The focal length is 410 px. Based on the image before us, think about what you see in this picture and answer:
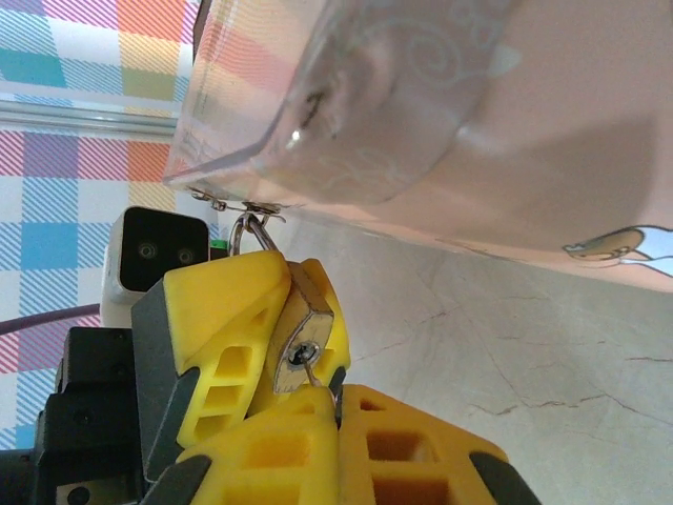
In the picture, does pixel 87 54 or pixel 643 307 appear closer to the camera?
pixel 643 307

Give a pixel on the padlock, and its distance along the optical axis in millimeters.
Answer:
(300, 321), 109 millimeters

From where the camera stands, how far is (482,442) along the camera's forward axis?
6.6 centimetres

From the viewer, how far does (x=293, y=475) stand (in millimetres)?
59

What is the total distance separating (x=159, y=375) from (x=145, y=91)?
0.780 m

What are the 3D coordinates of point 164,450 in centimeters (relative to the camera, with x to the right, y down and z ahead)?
(-4.7, 5.5, 11.5)

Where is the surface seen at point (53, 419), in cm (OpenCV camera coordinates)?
(-9.0, 5.3, 13.2)

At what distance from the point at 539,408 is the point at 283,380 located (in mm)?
108

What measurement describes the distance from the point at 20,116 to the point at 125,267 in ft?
2.598

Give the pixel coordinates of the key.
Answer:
[314, 382]

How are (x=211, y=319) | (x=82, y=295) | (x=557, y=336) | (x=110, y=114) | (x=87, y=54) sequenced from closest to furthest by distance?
(x=211, y=319) < (x=557, y=336) < (x=87, y=54) < (x=82, y=295) < (x=110, y=114)

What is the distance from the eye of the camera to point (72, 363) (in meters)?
0.142

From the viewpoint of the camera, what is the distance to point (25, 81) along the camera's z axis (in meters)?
0.695

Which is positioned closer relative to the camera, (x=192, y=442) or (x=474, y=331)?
(x=192, y=442)

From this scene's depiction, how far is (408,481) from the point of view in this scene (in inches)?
2.31

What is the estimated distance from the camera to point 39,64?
2.165 feet

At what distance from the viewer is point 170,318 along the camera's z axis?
11.5 cm

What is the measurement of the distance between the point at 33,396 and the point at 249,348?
2.563 ft

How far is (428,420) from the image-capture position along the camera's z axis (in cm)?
7.4
